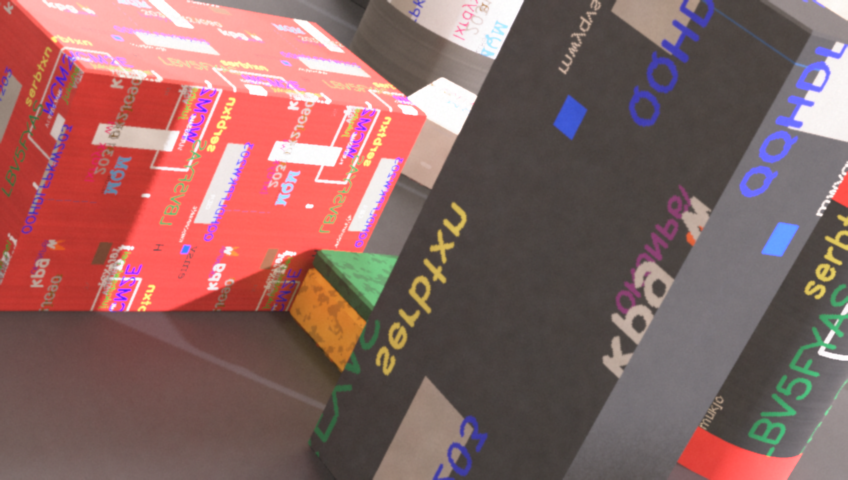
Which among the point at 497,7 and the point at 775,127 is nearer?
the point at 775,127

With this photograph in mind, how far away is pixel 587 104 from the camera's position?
1.301ft

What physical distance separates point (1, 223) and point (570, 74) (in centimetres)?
16.1

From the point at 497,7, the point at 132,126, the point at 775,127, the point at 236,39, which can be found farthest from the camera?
the point at 497,7

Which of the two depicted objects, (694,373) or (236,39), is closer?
(694,373)

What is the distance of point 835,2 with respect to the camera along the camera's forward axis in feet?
12.986

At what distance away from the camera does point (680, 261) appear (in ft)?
1.217

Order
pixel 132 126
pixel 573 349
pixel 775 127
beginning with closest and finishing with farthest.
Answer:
pixel 775 127
pixel 573 349
pixel 132 126

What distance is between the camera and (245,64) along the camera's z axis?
0.487 m

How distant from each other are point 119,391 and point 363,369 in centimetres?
6.6

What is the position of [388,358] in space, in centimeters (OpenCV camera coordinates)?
(-0.9, 3.1, 44.2)

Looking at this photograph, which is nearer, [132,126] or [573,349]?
[573,349]

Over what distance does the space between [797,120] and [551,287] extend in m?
0.073

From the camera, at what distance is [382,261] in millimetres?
537

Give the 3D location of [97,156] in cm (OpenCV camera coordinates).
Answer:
(-8.7, -2.2, 44.6)

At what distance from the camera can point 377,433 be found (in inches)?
17.41

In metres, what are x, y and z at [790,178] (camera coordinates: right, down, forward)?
(0.082, -0.014, 0.375)

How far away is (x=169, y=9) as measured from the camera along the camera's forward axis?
502mm

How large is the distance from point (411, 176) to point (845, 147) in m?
0.333

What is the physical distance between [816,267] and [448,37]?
277 mm

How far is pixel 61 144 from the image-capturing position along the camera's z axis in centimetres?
43.6

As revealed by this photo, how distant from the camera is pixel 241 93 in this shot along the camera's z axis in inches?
18.38

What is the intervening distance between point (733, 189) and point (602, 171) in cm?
3.7
